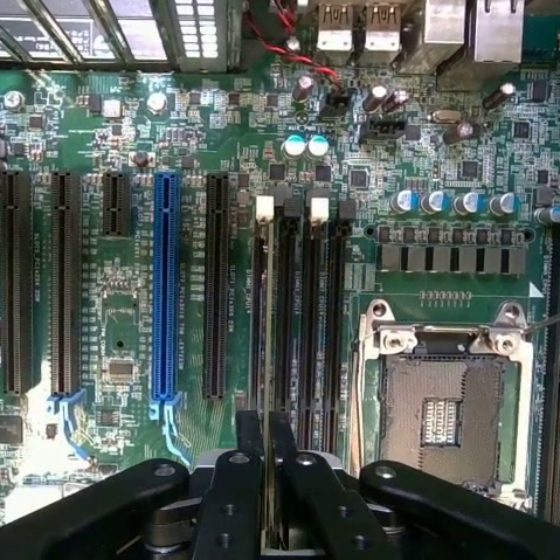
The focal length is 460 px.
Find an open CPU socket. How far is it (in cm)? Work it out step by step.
Location: (438, 402)
Opposite edges: (350, 402), (529, 405)
Span in the image = sqrt((529 - 350)^2 + (405 - 402)^2) = 179 px
Physical span: about 7.6 cm
Distance = focal length * physical span / span in the image = 460 * 7.6 / 179 = 19.5 cm
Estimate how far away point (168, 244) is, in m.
0.179
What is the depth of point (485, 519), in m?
0.082
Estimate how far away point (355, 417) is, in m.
0.192
